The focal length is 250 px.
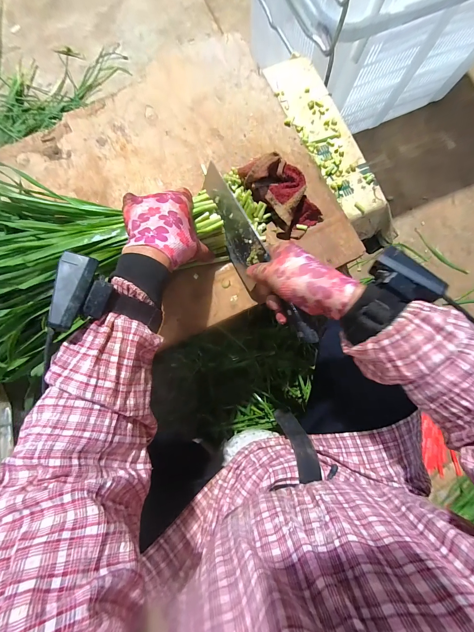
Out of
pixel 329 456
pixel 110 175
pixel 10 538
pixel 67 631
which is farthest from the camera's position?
pixel 110 175

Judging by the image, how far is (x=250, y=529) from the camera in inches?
9.03

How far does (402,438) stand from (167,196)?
17.93 inches

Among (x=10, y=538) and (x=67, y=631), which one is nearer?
(x=67, y=631)

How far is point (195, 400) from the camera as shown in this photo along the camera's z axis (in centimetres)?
64.8

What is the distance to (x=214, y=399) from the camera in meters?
0.64

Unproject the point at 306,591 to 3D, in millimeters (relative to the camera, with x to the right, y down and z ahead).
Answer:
(46, 182, 167)

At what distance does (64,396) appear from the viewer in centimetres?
20.8

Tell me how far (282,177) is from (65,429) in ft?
1.35

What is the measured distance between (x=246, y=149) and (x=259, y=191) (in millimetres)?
112

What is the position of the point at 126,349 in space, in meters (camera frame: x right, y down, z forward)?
(-0.101, 0.031, 0.230)

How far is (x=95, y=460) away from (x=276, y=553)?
6.40 inches

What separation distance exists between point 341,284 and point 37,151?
53.3cm

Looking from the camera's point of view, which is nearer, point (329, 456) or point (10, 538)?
point (10, 538)

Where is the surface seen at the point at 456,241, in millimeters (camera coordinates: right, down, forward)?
(724, -247, 834)

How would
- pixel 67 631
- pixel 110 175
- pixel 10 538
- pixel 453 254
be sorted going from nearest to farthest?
1. pixel 67 631
2. pixel 10 538
3. pixel 110 175
4. pixel 453 254

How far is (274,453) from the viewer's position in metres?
0.37

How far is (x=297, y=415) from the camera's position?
0.65 metres

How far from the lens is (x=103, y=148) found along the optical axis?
43.3cm

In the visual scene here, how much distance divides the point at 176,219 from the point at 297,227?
20.9 centimetres

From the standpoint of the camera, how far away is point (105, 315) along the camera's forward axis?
236 mm

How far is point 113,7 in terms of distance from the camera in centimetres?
98.3

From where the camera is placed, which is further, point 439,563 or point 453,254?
point 453,254
